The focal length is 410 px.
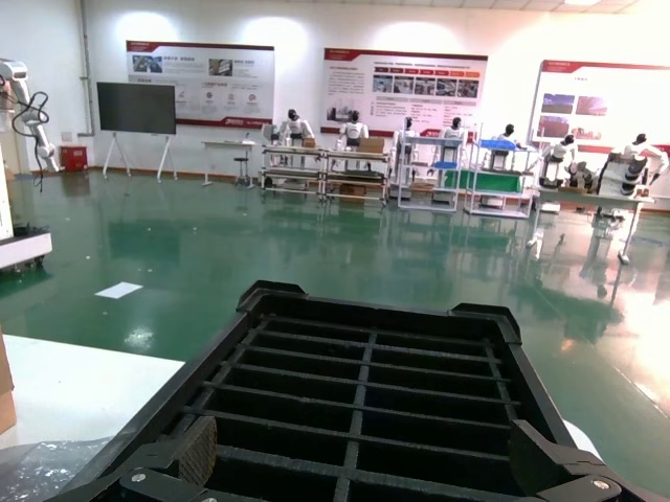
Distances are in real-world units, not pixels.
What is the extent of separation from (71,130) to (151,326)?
18.344 feet

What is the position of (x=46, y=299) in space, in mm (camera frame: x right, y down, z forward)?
(-1759, 278, 2456)

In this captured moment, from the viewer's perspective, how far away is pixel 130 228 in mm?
4009

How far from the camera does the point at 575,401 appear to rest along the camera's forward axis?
185.9 centimetres

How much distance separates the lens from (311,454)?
33.6cm

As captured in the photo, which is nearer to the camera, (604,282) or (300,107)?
(604,282)

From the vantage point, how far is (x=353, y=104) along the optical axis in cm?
620.6

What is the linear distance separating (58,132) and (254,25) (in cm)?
339.1

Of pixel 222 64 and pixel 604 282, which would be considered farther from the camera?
pixel 222 64

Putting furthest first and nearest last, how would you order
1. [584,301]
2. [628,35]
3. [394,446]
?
[628,35] → [584,301] → [394,446]

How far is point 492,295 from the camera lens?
299.8 centimetres

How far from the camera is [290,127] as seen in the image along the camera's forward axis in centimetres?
605.2

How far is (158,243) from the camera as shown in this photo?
3.651 meters

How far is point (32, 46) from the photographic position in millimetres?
5686

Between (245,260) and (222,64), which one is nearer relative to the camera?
(245,260)

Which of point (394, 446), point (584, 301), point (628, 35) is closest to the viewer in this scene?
point (394, 446)

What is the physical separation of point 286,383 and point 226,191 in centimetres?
592.3

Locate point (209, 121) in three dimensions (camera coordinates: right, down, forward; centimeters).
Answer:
(-201.3, -208.8, 646.4)

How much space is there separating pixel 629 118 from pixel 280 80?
16.371 ft

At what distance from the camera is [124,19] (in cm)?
617.9

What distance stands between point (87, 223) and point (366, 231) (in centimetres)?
286.7

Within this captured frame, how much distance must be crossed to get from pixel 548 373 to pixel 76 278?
298.9 centimetres

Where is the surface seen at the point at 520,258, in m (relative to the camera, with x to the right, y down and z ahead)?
(1.742, 0.049, 3.881)
